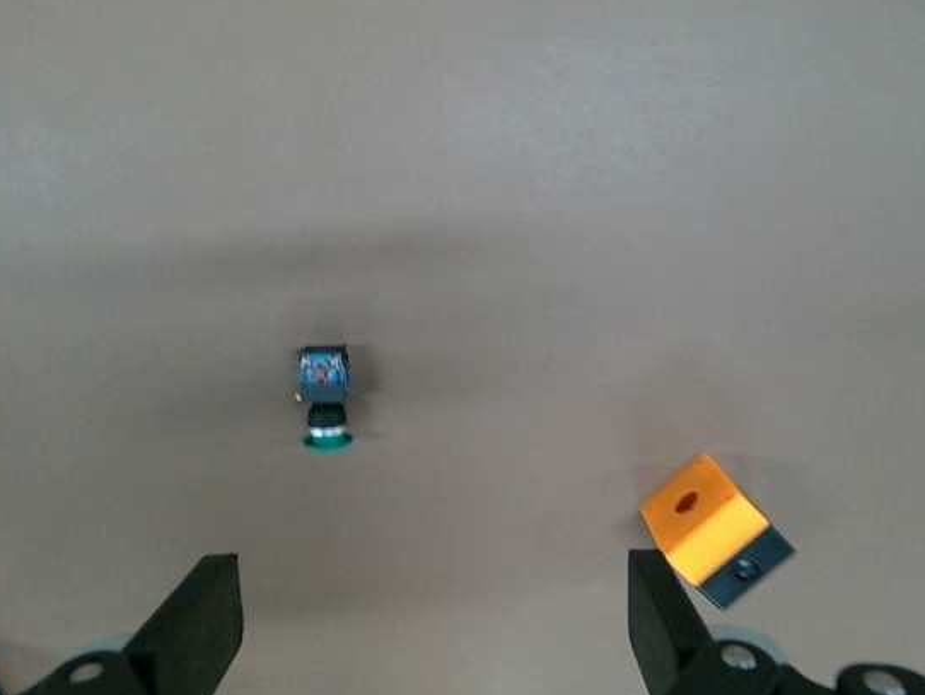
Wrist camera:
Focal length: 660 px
- camera to the orange block located at column 709, row 528 distance pls
A. 1148mm
B. 467mm
C. 1798mm
D. 732mm
- B. 467mm
- I need to center on the orange block located at column 709, row 528. Shift left or right?
A. right
B. left
- A. right
- Which way, and how far, should the hand shift sideways to be centered on the button located at column 325, row 395?
A. 101mm to the left
B. 101mm to the right
- A. 101mm to the left
- Tell me the along-axis distance from the gripper's tips to the button located at column 325, row 395.
A. 331mm
B. 154mm
C. 1536mm
D. 713mm
- A. 331mm
